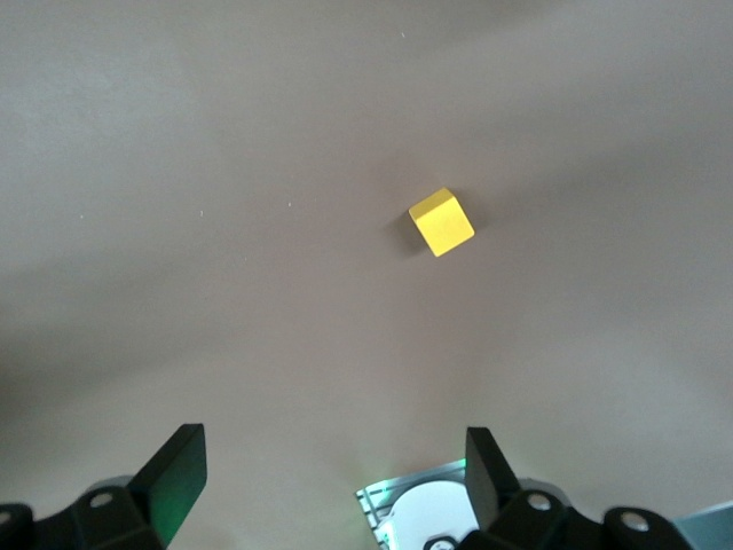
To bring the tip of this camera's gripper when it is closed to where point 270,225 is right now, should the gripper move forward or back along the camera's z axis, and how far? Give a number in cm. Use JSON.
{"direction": "forward", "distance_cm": 34.4}

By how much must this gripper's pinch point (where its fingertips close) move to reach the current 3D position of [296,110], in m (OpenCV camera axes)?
(-0.066, -0.233, 0.297)

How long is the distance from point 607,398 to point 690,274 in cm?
20.8

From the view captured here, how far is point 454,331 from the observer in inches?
22.96

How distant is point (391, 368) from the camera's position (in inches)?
23.59

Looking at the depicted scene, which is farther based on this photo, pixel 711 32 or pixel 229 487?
pixel 229 487

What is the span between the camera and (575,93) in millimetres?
473

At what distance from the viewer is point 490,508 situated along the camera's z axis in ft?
0.391

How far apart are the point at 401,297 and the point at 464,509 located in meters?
0.339

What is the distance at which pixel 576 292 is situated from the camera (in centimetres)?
57.2

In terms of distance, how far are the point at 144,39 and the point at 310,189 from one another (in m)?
0.214

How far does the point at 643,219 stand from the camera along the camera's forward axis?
53.7cm

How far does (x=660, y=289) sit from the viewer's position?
57.8cm

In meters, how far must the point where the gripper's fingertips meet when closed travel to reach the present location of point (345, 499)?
0.602

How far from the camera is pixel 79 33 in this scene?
419mm

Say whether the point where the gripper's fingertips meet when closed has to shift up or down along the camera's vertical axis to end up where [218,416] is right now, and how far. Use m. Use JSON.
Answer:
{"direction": "down", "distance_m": 0.134}

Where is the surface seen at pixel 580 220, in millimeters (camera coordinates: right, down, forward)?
(254, -68, 532)

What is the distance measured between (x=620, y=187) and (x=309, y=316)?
40.4 centimetres

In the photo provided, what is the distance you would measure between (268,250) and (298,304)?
7.8 cm

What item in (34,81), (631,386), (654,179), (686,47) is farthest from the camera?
(631,386)

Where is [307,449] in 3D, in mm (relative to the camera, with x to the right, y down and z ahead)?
(-90, 253, 646)

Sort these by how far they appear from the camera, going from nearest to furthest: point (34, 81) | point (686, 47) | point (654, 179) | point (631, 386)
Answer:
point (34, 81)
point (686, 47)
point (654, 179)
point (631, 386)

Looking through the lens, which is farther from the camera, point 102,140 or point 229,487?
point 229,487

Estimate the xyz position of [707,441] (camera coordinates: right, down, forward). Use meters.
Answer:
(0.536, 0.262, 0.697)

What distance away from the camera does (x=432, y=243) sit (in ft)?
1.593

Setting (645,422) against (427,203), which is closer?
(427,203)

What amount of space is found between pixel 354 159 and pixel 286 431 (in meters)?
0.390
